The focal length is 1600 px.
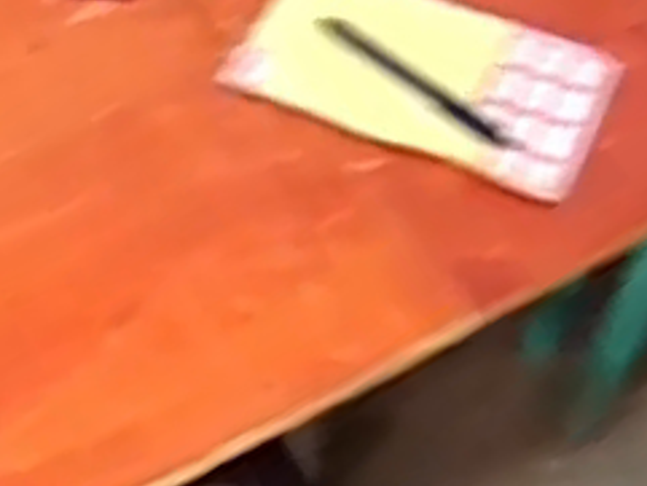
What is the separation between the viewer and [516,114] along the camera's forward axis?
899mm

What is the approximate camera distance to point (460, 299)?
819 mm

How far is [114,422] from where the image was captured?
77.7cm

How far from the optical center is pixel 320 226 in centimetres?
83.7

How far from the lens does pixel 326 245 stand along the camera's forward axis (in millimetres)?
831

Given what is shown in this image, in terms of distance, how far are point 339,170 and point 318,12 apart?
0.11 meters

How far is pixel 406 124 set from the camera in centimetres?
89.3

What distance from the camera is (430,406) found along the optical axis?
1466 millimetres

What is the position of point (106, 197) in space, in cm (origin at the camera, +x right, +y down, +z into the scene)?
(-11.6, -2.4, 84.6)

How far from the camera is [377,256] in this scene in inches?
32.58

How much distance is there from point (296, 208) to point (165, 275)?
79 millimetres

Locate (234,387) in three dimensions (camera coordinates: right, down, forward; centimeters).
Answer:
(-4.4, 7.1, 78.9)

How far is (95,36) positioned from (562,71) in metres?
0.27

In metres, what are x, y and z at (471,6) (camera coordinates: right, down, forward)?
(0.087, -0.140, 0.956)

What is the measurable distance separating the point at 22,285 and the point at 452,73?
10.79 inches

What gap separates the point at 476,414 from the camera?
1.50 metres

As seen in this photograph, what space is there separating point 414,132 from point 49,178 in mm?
203
